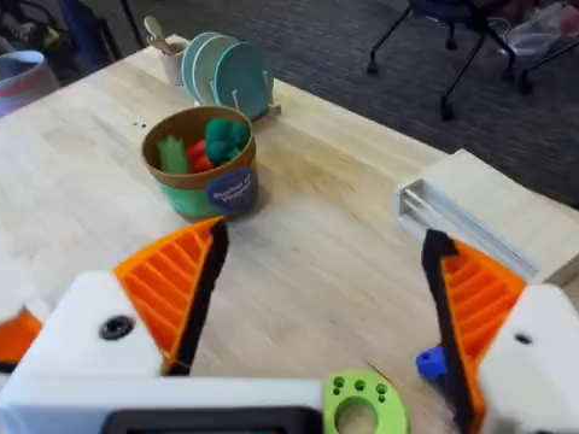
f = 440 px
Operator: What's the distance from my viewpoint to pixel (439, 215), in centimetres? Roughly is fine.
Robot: 49 centimetres
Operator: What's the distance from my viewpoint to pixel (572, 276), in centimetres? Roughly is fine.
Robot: 45 centimetres
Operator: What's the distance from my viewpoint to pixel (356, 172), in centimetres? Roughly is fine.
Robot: 61 centimetres
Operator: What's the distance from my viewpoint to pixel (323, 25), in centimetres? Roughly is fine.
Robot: 286 centimetres
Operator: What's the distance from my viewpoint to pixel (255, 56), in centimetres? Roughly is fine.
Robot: 67 centimetres
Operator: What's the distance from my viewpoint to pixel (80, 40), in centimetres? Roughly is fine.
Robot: 214 centimetres
